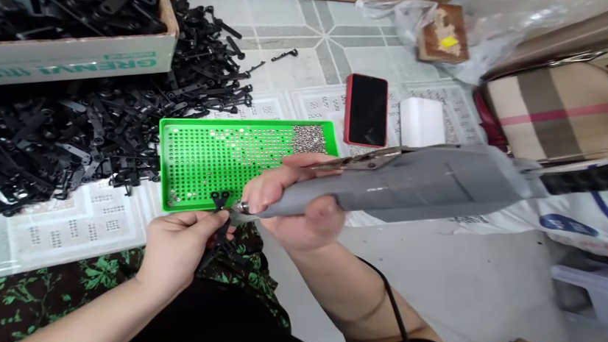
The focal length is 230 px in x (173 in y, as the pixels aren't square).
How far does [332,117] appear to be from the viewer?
0.405 meters

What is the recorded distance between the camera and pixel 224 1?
307 millimetres

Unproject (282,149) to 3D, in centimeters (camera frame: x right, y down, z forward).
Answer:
(-3.0, -4.1, 34.3)

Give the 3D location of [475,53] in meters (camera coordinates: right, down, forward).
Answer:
(0.308, -0.297, 0.525)

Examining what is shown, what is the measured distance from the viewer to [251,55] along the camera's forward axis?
0.331 m

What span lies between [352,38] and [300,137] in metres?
0.283

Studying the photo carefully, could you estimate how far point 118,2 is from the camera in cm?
9.7

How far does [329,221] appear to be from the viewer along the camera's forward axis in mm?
156

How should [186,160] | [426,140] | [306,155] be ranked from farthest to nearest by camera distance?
[426,140]
[186,160]
[306,155]

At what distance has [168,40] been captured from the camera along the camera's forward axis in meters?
0.122

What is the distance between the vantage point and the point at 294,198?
7.12 inches

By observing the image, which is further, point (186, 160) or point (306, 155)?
point (186, 160)

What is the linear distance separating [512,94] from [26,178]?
0.793 m

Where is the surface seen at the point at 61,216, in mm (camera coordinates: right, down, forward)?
(-275, 77, 204)

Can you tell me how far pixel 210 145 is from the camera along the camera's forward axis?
0.941 ft

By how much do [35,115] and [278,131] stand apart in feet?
0.941

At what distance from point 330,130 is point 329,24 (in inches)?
10.78

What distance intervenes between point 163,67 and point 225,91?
0.441 feet

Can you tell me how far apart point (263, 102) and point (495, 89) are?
0.474 metres

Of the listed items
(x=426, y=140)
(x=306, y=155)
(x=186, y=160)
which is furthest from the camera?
(x=426, y=140)

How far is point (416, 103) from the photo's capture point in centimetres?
46.0
